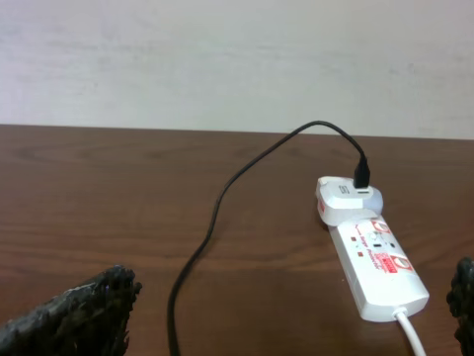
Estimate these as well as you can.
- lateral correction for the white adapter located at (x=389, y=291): right
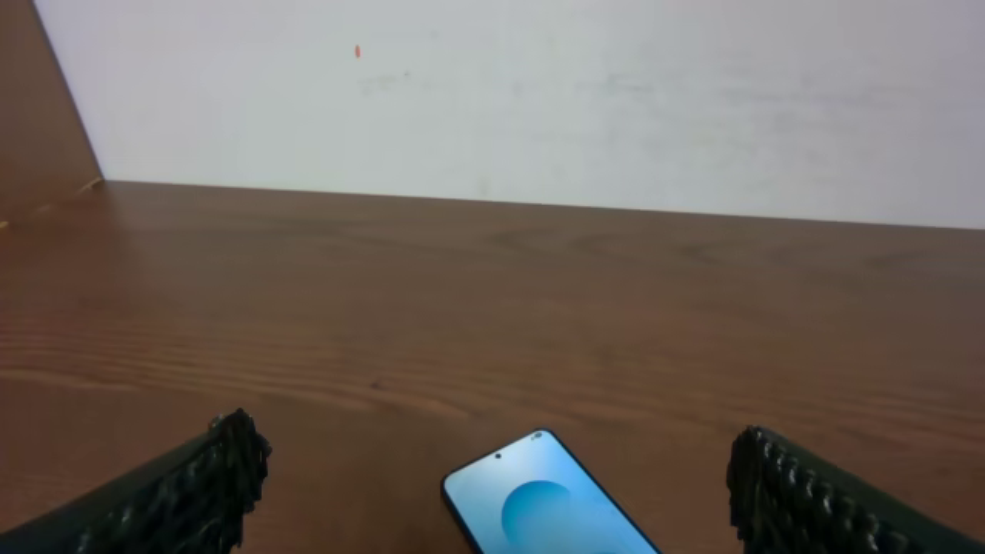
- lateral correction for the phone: right
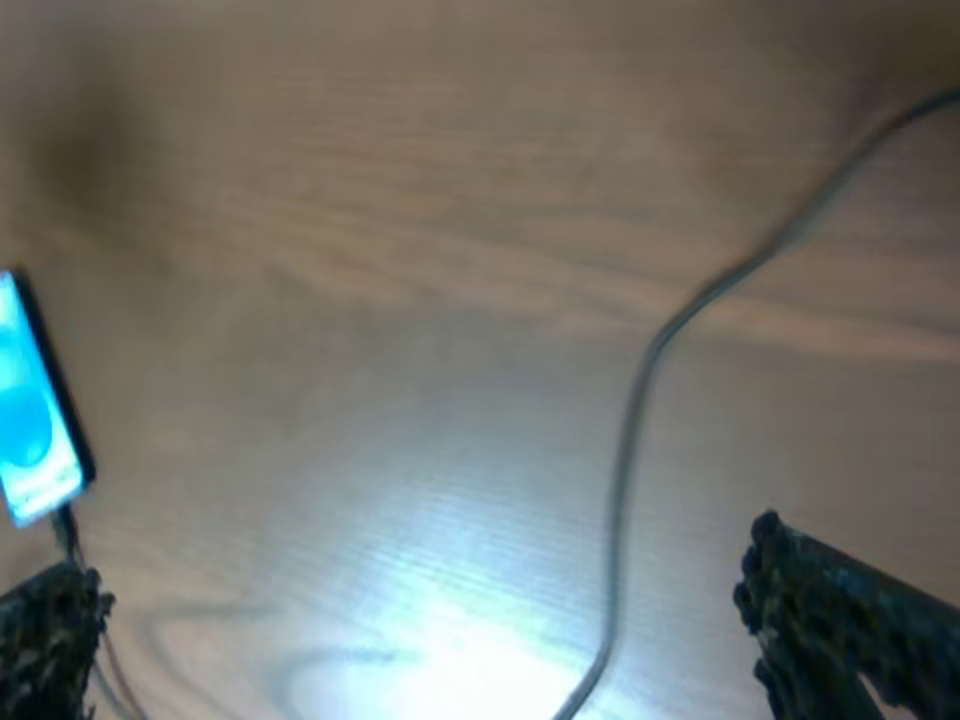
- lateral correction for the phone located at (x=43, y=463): left
